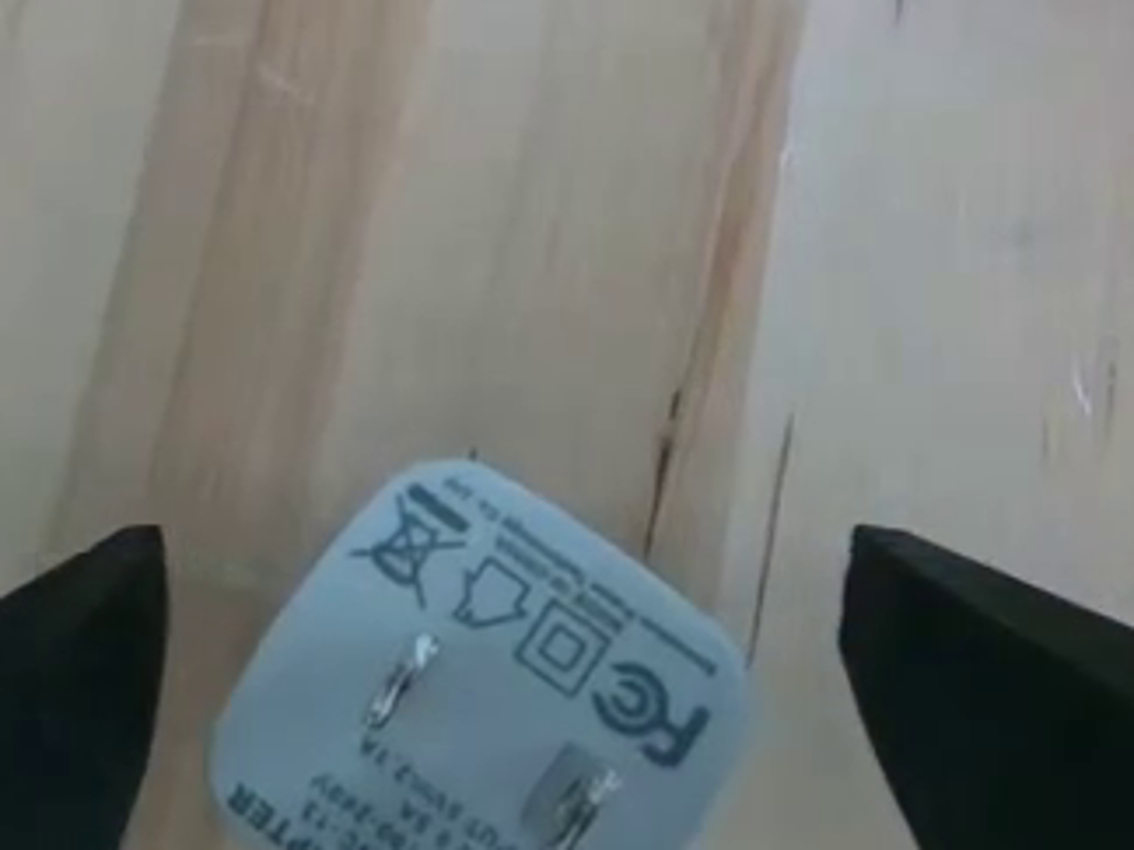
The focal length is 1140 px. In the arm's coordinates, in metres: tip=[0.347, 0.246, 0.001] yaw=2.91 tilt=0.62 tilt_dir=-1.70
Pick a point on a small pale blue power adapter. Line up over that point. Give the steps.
Small pale blue power adapter: at (481, 743)
Where the gripper would land: (530, 585)
Offset right in the picture ≈ -0.004 m
Offset up in the picture ≈ -0.013 m
Picture right, in the arm's axes = (cos(yaw), sin(yaw)) = (cos(2.91), sin(2.91)) = (-0.973, 0.230)
Picture up, in the arm's axes = (-sin(yaw), cos(yaw)) = (-0.230, -0.973)
Move = offset right · picture right + offset up · picture up = -0.004 · (-0.973, 0.230) + (-0.013) · (-0.230, -0.973) = (0.007, 0.012) m
New position = tip + move = (0.347, 0.246) + (0.007, 0.012) = (0.354, 0.258) m
Length of the move = √(0.007² + 0.012²) = 0.014 m
Already lined up (within 0.02 m)? 0.014 < 0.02, so yes
